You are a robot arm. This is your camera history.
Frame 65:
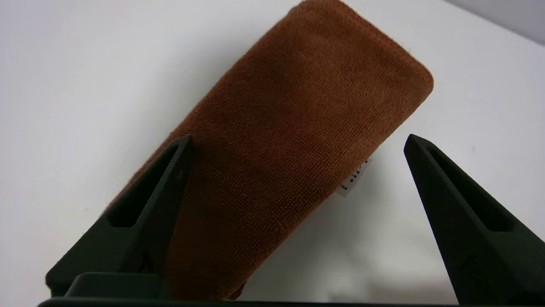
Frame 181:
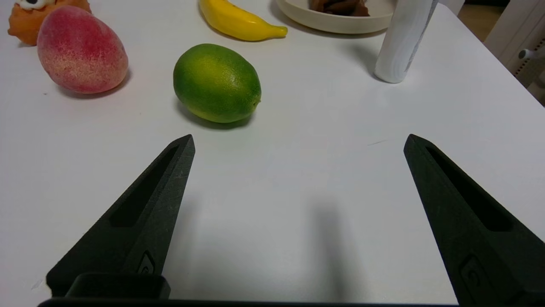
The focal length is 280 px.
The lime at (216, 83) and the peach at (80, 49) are 13 cm apart.
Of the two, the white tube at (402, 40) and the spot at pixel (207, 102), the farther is the white tube at (402, 40).
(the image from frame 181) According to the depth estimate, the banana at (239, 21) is 36 cm from the camera.
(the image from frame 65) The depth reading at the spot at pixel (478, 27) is 23 cm.
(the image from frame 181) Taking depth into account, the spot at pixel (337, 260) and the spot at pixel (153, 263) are 12 cm apart.
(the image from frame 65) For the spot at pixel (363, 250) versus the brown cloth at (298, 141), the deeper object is the spot at pixel (363, 250).
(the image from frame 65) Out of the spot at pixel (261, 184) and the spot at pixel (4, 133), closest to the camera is the spot at pixel (261, 184).
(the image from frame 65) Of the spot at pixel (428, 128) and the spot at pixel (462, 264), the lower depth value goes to the spot at pixel (462, 264).
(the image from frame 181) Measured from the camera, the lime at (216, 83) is 22 cm away.
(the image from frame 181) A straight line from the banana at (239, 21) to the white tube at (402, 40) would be 20 cm long.
